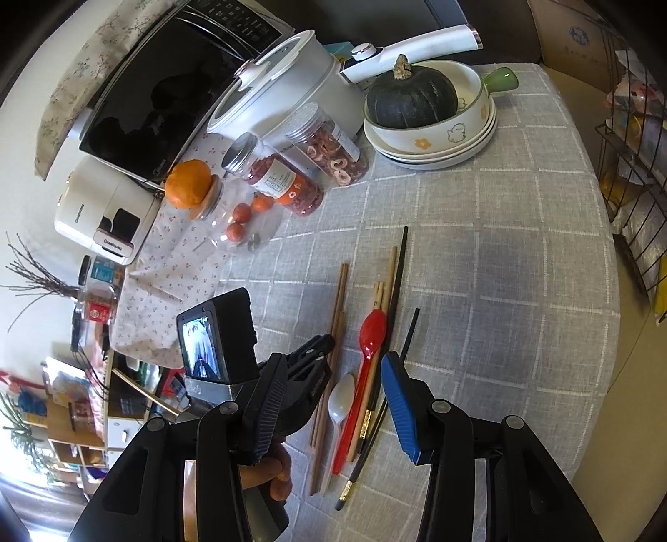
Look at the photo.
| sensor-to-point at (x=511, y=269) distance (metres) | 0.195 |
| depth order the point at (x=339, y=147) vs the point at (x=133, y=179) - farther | point at (x=133, y=179) |
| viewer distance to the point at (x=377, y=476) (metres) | 0.215 |
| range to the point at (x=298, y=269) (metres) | 0.352 |
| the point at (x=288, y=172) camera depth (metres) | 0.304 |
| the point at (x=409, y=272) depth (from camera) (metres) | 0.257 |
